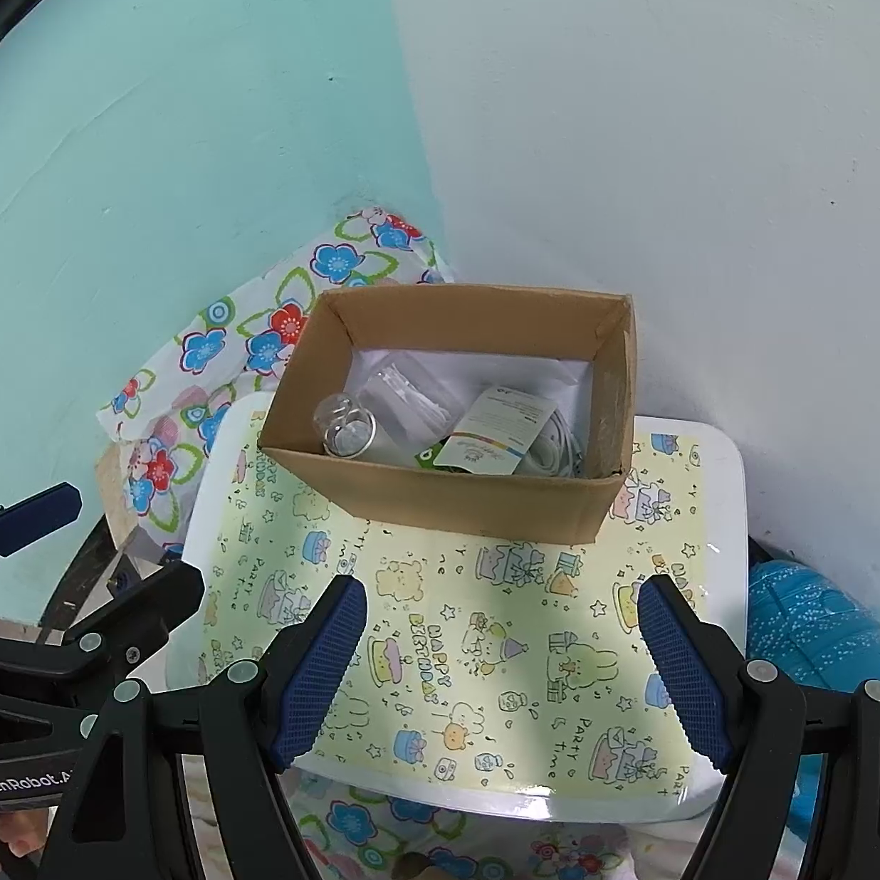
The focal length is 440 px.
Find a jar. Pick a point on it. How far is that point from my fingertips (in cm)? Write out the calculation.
Where the fingertips would meet: at (503, 581), depth ≈ 12.9 cm
Jar: at (349, 425), depth ≈ 31.3 cm
Forward = object depth − fingertip depth = 31.3 − 12.9 = 18.4 cm
Right of the fingertips ≈ -11.3 cm
Down from the fingertips ≈ -6.3 cm
Distance = √(forward² + right² + down²) = √(18.4² + (-11.3)² + (-6.3)²) = 22.5 cm
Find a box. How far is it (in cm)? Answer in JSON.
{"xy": [463, 496], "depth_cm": 28.2}
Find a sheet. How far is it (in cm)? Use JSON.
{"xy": [505, 621], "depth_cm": 35.6}
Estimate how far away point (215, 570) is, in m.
0.41
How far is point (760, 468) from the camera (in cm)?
39.5
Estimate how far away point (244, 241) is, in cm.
50.5
